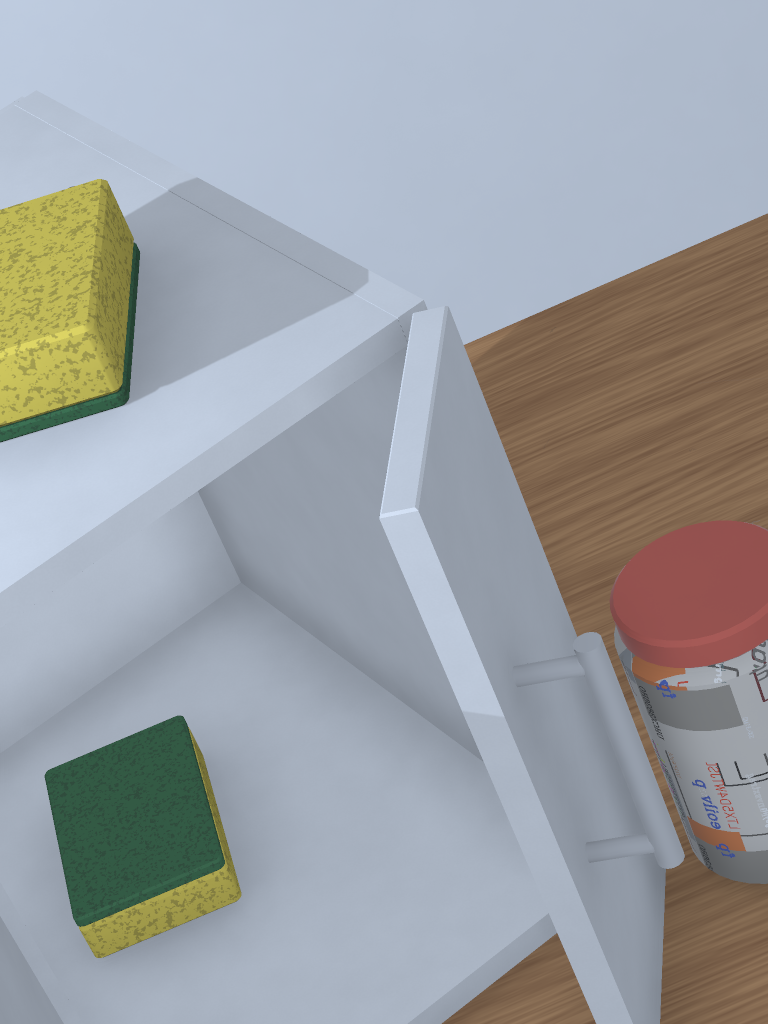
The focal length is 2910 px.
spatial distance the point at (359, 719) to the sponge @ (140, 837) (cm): 12
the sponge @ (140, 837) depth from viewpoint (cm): 132
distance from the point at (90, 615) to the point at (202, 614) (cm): 6
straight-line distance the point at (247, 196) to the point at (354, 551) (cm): 47
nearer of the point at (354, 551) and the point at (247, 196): point at (354, 551)
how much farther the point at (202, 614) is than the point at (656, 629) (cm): 33
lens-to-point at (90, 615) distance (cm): 144
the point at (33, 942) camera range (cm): 109
